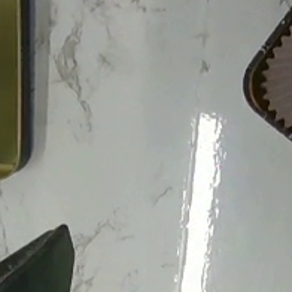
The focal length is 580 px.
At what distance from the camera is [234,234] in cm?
27.7

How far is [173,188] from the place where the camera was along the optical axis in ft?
0.946

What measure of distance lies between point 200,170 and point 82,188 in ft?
0.217

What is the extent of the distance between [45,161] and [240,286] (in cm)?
12.2

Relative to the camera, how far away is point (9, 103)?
1.058 ft

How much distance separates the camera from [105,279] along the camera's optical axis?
12.18 inches

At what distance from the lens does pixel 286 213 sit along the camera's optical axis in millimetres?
266

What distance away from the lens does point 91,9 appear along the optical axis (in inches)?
11.72

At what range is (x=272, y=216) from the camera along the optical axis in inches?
10.59

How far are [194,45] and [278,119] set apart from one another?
0.246ft

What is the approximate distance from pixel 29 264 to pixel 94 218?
0.618ft

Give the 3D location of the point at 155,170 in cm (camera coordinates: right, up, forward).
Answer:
(0.5, -1.2, 29.2)

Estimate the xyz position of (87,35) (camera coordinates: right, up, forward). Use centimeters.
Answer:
(-2.9, 5.5, 30.0)

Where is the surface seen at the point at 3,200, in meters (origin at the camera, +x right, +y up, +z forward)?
(-0.078, -0.030, 0.331)

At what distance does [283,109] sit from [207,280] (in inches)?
4.15

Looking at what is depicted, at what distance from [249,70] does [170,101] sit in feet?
0.231

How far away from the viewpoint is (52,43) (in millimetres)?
309

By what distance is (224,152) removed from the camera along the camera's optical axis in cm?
27.6
